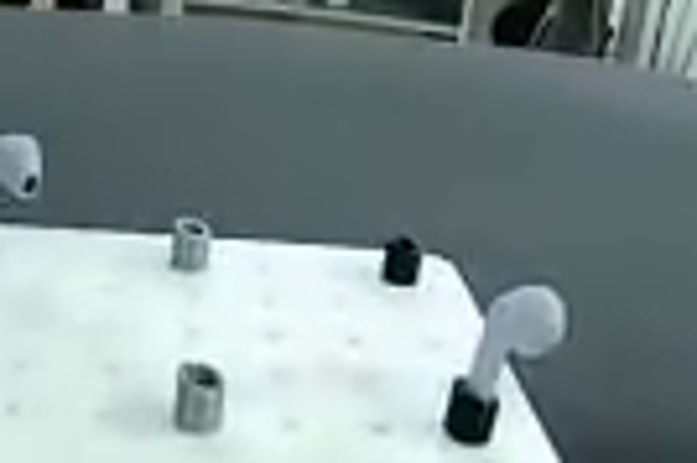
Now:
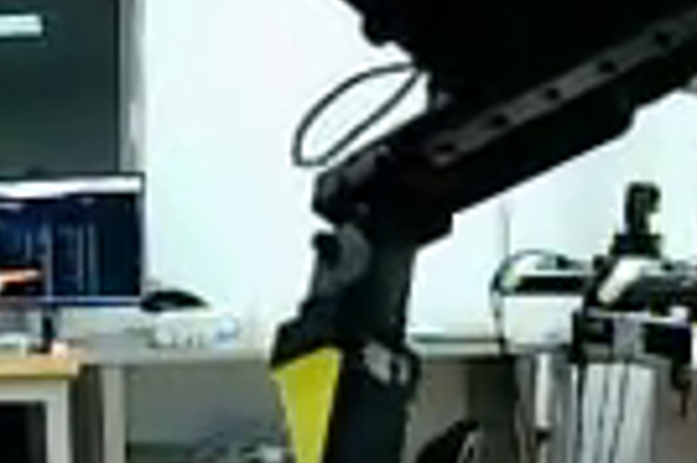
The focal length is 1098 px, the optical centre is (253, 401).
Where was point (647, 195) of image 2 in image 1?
out of view
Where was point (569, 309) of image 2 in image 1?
out of view
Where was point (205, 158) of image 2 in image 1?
out of view
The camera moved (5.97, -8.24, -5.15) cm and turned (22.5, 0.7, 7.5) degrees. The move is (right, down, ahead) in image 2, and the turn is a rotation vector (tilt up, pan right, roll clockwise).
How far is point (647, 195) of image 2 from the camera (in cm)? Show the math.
Same point in image 1: out of view, so can't triangulate
Depth ~ 222.8 cm
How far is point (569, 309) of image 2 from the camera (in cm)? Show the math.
Same point in image 1: out of view, so can't triangulate
Depth ~ 254.0 cm
